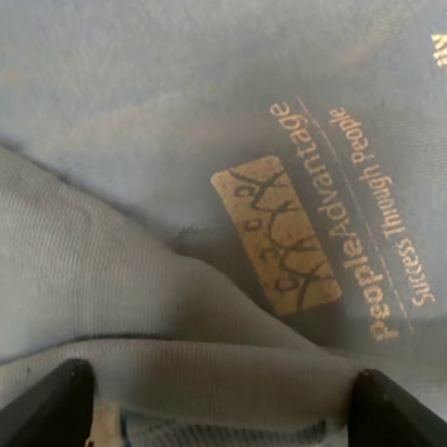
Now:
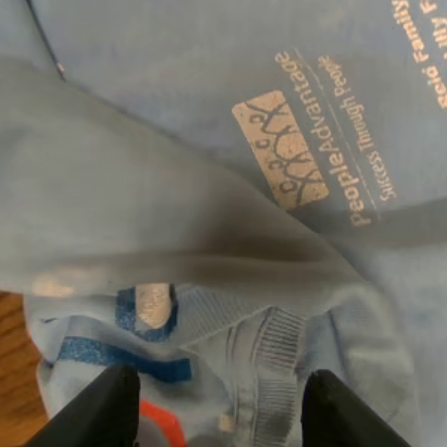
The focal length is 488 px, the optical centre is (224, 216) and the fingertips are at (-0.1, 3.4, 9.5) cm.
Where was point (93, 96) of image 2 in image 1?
[24, 156]
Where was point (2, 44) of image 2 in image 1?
out of view
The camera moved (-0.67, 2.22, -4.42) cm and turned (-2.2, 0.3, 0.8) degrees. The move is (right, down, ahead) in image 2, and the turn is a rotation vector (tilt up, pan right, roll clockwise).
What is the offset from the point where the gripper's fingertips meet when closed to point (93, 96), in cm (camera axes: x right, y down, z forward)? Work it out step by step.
Match in image 1: (24, 156)
Lens distortion: small
Corrected for the turn = (24, 156) rotated by (2.2, -0.3, -0.8) degrees = (19, 140)
Shift in x = 19 - 93 = -74 px
Pixels from centre = 19 - 224 = -205 px
Depth = (focal length * move right - pixels from centre * move ahead) / shift = (488 * (-0.67) - (-205) * (-4.42)) / (-74) = (-326.96 - 906.1) / (-74) = -1233.06 / (-74) = 16.7 cm
Right of the camera = (x - centre x) * depth / focal length = (93 - 224) * 16.7 / 488 = -4.5 cm
Down from the camera = (y - centre y) * depth / focal length = (96 - 216) * 16.7 / 488 = -4.1 cm
From the fingertips = (right, down, depth) - fingertips = (-4.5, -4.1, 16.7) - (-0.1, 3.4, 9.5) = (-4.4, -7.5, 7.2) cm
Between the fingers? no
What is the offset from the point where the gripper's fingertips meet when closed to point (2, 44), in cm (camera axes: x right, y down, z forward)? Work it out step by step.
Match in image 1: out of view, so can't triangulate
Estimated depth ~ 16.8 cm
Right of the camera = (x - centre x) * depth / focal length = (2 - 224) * 16.8 / 488 = -7.6 cm
Down from the camera = (y - centre y) * depth / focal length = (44 - 216) * 16.8 / 488 = -5.9 cm
From the fingertips = (right, down, depth) - fingertips = (-7.6, -5.9, 16.8) - (-0.1, 3.4, 9.5) = (-7.5, -9.3, 7.3) cm
Between the fingers? no
